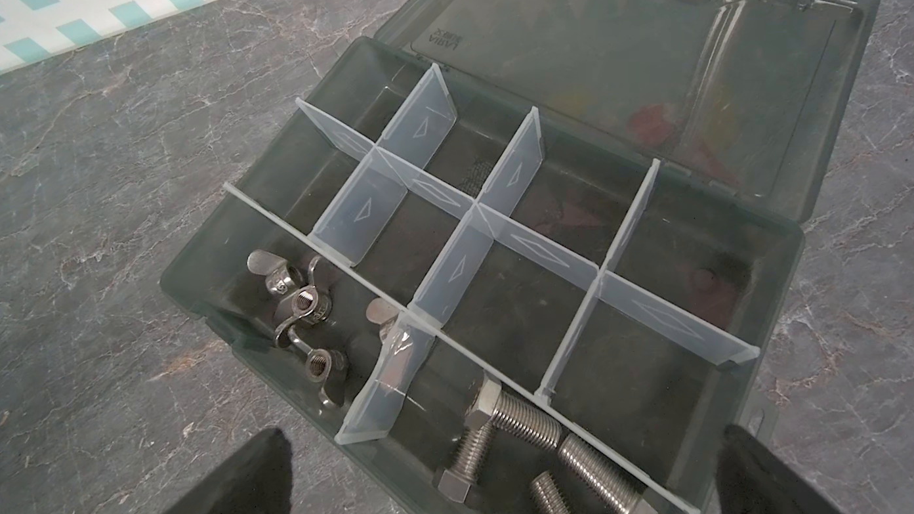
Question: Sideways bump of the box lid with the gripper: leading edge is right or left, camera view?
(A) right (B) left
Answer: (A) right

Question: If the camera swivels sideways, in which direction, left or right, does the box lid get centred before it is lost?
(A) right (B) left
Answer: (A) right

